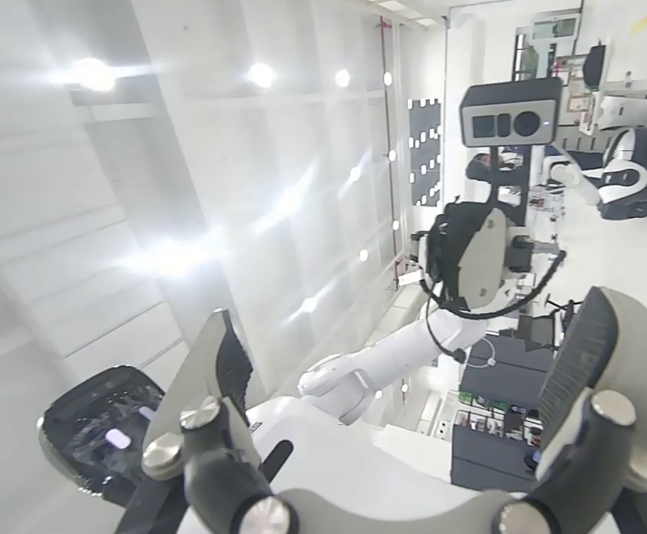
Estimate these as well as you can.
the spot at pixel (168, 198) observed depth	16.9 feet.
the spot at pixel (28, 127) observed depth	14.1 feet.
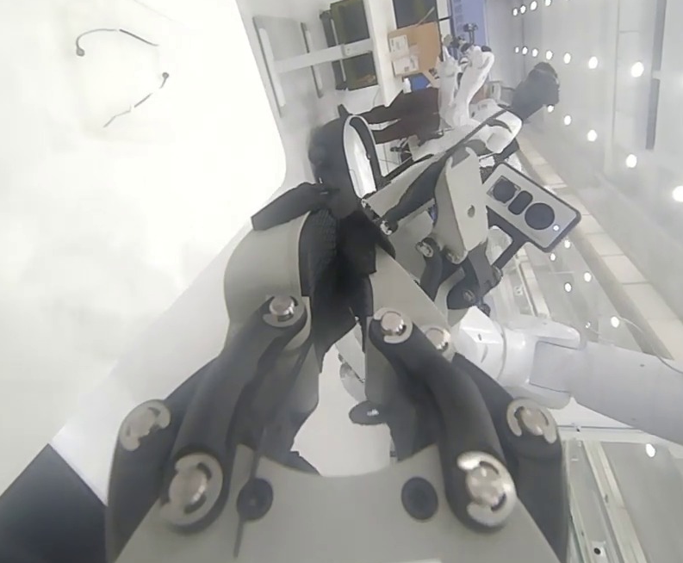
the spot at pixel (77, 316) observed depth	0.9 feet.
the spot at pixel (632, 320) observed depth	16.9 feet.
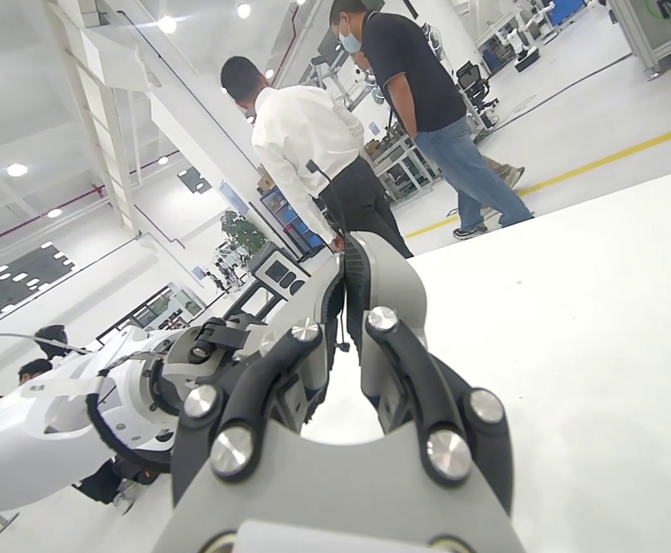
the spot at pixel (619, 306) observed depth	0.9 feet.
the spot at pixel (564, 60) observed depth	11.9 feet.
